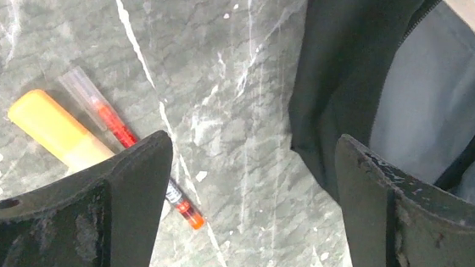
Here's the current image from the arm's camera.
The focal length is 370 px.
(1) Measuring the yellow highlighter at pixel (58,131)'s sideways offset from the gripper along the camera's right-to-left axis, is it positive or negative?
Solution: Positive
(2) If an object at the centre and the red pen at pixel (121,136) were listed from right to left, would the red pen at pixel (121,136) be listed after or before the centre object?
Solution: After
